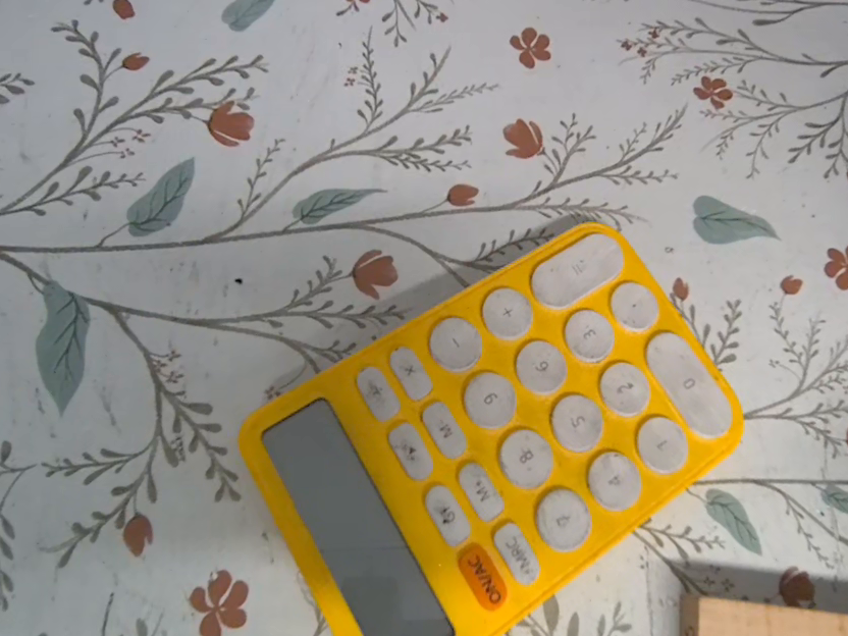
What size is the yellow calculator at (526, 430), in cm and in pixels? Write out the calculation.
Real span ≈ 13.9 cm
Edges: (305, 577), (686, 324)
Apparent span = √((686 − 305)² + (577 − 324)²) = 457 px
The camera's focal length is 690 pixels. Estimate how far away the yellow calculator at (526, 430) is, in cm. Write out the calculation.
Distance = focal length × real span ÷ apparent span = 690 × 13.9 ÷ 457 = 21.0 cm
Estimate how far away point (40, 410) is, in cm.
20.9
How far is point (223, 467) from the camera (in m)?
0.209
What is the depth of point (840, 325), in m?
0.247
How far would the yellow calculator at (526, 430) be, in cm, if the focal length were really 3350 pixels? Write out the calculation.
Distance = focal length × real span ÷ apparent span = 3350 × 13.9 ÷ 457 = 101.9 cm
